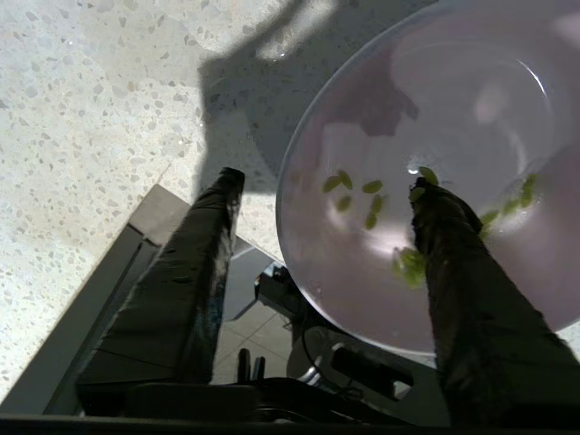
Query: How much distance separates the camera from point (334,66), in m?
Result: 0.143
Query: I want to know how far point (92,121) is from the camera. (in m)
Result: 0.154
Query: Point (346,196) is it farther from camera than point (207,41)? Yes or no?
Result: yes
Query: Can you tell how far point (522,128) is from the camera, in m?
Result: 0.151
